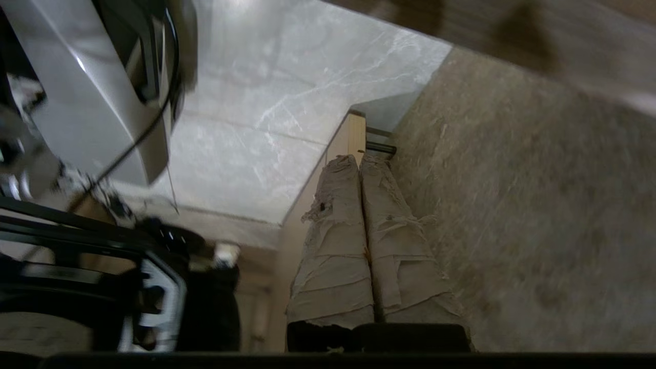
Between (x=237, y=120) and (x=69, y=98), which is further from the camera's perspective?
(x=237, y=120)

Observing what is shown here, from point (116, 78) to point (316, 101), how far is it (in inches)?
15.74

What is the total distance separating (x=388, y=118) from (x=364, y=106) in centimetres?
6.7

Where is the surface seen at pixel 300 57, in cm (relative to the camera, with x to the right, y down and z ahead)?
(-5.5, -25.4, 63.2)

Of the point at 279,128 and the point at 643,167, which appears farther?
the point at 279,128

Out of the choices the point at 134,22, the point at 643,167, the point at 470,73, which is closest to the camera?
the point at 643,167

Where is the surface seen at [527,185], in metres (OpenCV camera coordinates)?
(0.236, -0.004, 0.384)

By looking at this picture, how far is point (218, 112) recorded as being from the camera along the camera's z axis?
2.575ft

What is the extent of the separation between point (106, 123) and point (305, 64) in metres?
0.360

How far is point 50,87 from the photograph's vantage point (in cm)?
42.4

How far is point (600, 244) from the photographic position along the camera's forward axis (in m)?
0.293

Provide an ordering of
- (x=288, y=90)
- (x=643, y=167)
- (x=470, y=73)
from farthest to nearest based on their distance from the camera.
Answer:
(x=288, y=90) > (x=470, y=73) > (x=643, y=167)

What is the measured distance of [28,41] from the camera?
36.4cm

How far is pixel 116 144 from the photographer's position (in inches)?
20.34

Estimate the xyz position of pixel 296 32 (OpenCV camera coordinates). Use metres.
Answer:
(-0.057, -0.282, 0.585)

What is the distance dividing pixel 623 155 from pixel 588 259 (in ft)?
0.324

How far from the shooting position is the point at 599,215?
298 millimetres

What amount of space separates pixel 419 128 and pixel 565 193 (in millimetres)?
357

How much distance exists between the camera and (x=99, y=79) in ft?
1.360

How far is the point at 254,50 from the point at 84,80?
305 mm

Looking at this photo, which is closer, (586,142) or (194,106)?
(586,142)

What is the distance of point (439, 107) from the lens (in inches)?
23.71

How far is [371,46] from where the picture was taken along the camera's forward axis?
0.594 metres
